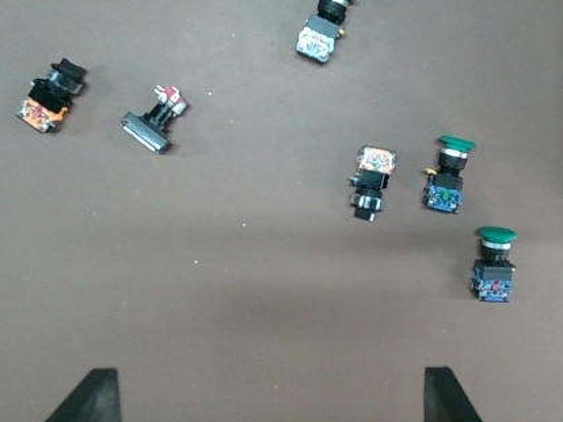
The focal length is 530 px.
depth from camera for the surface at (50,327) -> 23.5 inches
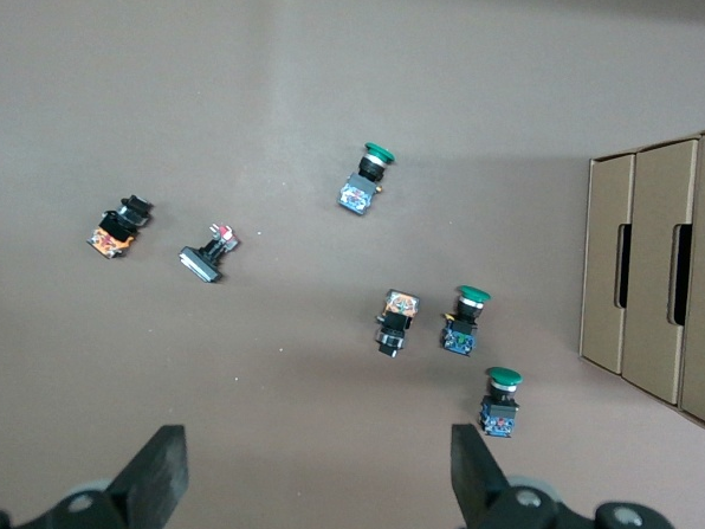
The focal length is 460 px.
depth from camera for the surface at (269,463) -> 22.4 inches
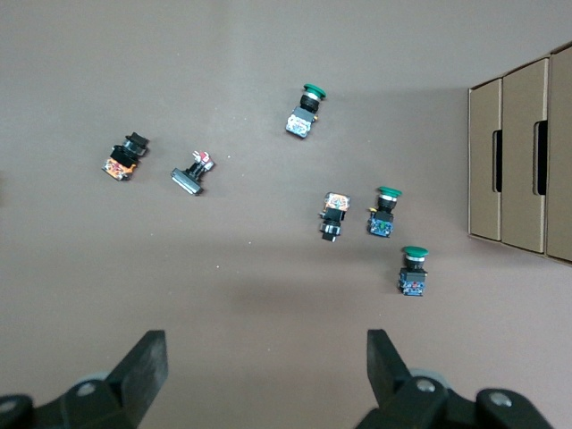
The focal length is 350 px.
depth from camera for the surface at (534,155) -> 16.6 inches
